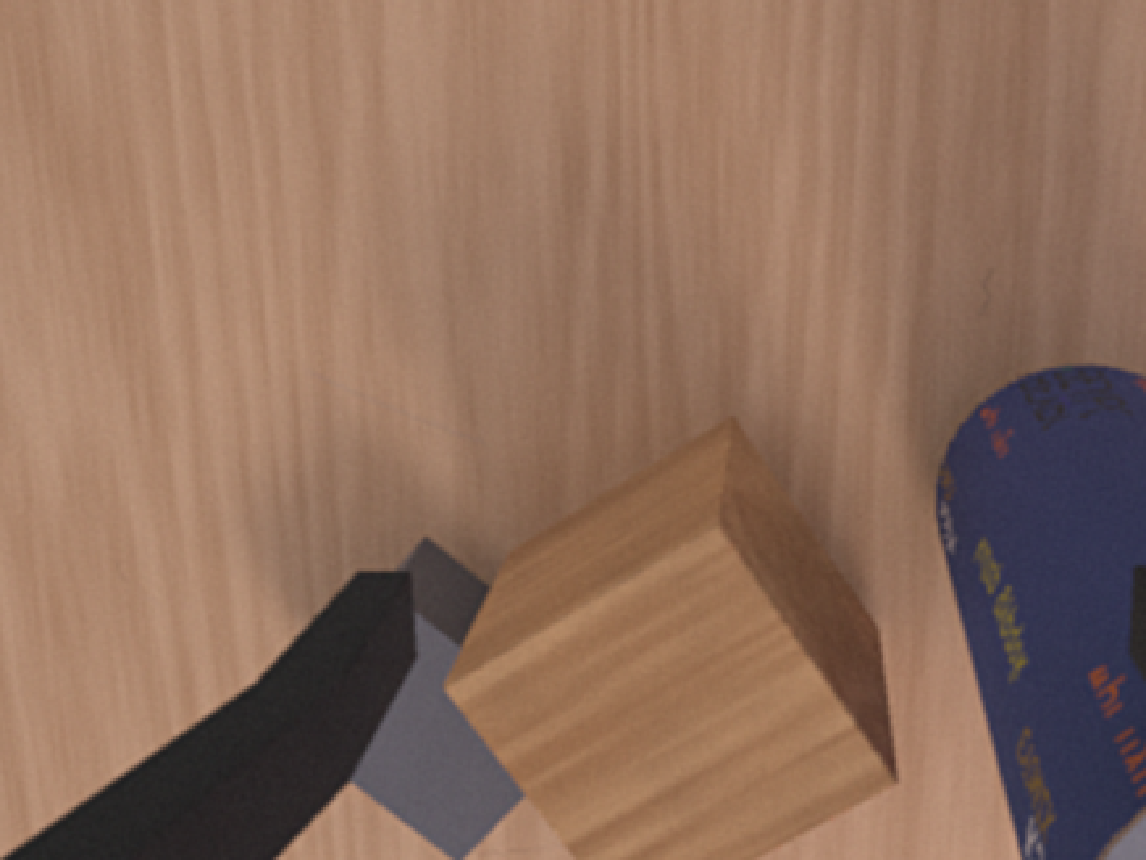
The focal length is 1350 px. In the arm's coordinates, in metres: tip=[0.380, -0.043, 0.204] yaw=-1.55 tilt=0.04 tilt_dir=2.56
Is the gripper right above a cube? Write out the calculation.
Cube: at (679, 677)
Spot straight below the gripper: (781, 322)
Error right in the image ≈ -0.017 m
Error up in the image ≈ -0.044 m
Image right, in the arm's axes = (cos(yaw), sin(yaw)) = (cos(-1.55), sin(-1.55)) = (0.021, -1.000)
Image up, in the arm's axes = (-sin(yaw), cos(yaw)) = (1.000, 0.021)
Move = error right * image right + error up * image up = -0.017 * (0.021, -1.000) + (-0.044) * (1.000, 0.021) = (-0.044, 0.016) m
Goal = tip + move = (0.380, -0.043) + (-0.044, 0.016) = (0.336, -0.027) m
Length of the move = sqrt((-0.044)^2 + 0.016^2) = 0.047 m
Lined up (within 0.02 m)? 0.047 >= 0.02, so no
